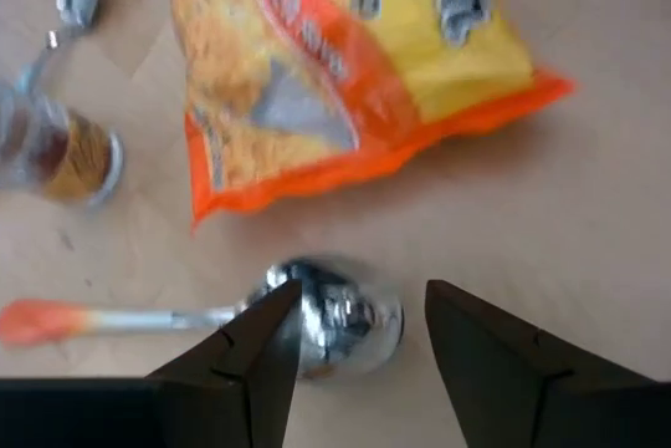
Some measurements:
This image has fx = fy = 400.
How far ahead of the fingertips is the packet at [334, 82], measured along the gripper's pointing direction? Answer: 0.033m.
